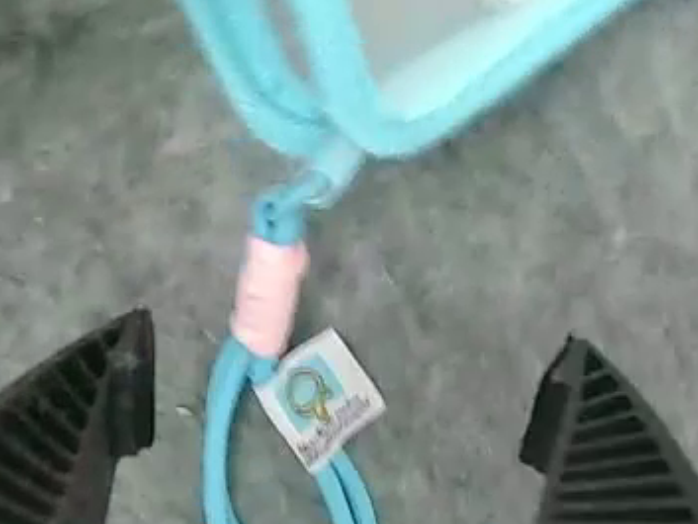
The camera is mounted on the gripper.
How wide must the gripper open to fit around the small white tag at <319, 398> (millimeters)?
29 millimetres.

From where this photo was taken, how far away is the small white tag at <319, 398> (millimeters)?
243 millimetres.

